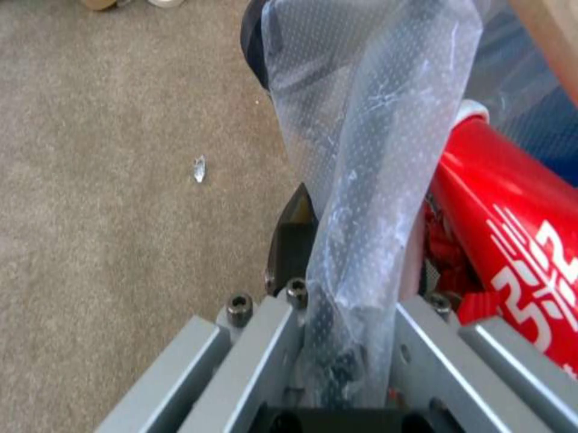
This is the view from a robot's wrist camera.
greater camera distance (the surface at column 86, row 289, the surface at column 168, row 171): The surface at column 168, row 171
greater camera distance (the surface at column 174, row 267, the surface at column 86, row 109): The surface at column 86, row 109
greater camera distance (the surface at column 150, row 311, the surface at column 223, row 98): The surface at column 223, row 98
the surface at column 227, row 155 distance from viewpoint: 50.7cm
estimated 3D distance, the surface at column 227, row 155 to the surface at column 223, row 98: 9.8cm
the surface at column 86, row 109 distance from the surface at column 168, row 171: 18.3cm
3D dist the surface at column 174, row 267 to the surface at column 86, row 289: 12.0cm
